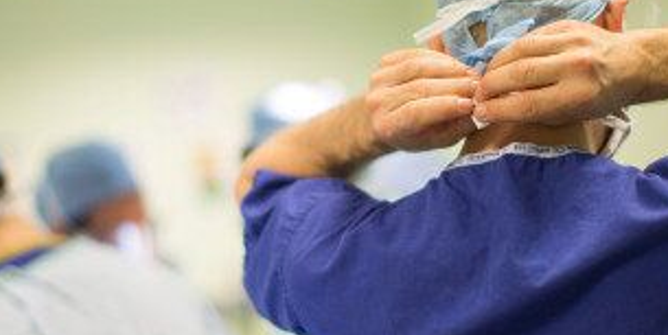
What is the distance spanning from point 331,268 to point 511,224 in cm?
21

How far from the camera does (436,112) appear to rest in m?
1.13

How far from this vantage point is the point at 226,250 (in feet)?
8.88

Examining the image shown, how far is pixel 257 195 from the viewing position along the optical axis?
1364mm

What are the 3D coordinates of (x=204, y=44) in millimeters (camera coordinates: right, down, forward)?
(-314, -297, 2784)

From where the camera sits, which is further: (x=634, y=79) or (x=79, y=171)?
(x=79, y=171)

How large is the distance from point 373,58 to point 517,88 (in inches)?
71.9

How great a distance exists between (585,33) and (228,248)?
173cm

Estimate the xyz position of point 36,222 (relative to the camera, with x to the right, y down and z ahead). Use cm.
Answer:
(-61, 11, 233)

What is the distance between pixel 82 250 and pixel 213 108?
67cm

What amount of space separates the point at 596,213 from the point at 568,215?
31 mm

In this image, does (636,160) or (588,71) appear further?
(636,160)

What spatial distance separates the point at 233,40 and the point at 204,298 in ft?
2.22

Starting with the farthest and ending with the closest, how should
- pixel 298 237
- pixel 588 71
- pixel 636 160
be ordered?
pixel 636 160 → pixel 298 237 → pixel 588 71

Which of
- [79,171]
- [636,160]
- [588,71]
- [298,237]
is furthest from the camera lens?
[79,171]

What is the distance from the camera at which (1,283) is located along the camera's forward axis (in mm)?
2097

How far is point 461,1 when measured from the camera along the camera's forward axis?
127cm

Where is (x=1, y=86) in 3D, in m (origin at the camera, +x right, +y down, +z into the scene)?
(-0.71, -0.17, 2.44)

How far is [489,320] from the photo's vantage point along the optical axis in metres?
1.11

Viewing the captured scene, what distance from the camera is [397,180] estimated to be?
2.77 meters

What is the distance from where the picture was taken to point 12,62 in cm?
247

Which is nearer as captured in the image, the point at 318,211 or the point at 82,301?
the point at 318,211

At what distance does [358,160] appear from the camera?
4.52 ft
